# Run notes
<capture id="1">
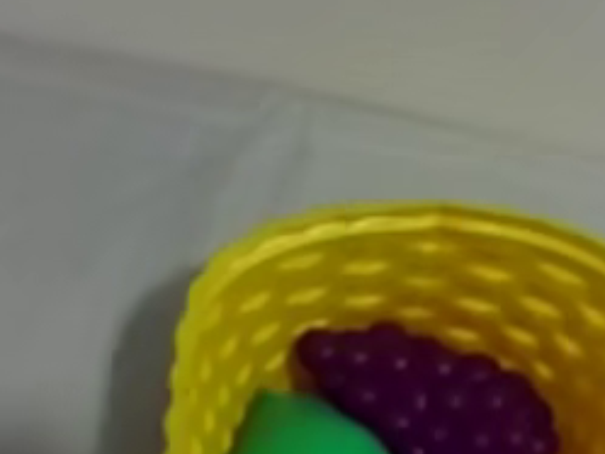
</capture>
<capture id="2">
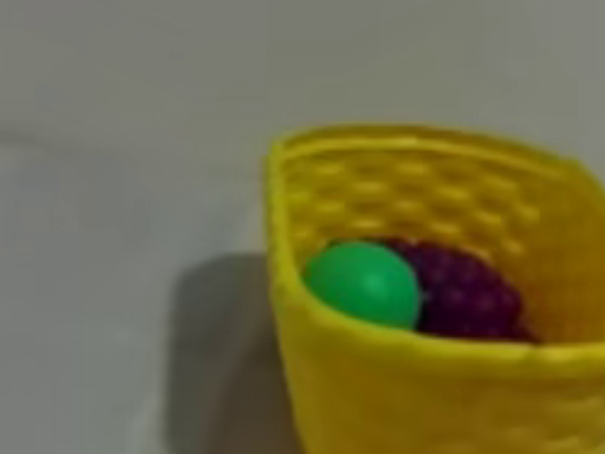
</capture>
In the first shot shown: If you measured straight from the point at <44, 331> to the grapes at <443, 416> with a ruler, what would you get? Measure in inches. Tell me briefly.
Close to 8.0 inches.
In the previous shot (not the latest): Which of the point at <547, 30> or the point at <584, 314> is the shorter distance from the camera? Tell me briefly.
Going with the point at <584, 314>.
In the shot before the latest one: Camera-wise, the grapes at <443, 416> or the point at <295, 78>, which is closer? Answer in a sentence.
The nearer one is the grapes at <443, 416>.
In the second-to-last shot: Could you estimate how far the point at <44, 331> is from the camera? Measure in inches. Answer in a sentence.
The depth is 18.0 inches.
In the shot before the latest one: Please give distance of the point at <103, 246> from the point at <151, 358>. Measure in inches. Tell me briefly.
Around 2.8 inches, point to point.
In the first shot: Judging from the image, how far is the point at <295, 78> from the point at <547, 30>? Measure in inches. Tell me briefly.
Approximately 5.8 inches.
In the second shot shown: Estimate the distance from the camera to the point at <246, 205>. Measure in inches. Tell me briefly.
27.6 inches from the camera.
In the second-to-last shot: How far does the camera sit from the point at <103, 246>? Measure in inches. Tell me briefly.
Maybe 19.1 inches.
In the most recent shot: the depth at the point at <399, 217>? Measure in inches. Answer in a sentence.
I'd estimate 22.5 inches.
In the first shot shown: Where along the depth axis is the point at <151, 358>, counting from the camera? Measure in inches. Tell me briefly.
17.7 inches or so.
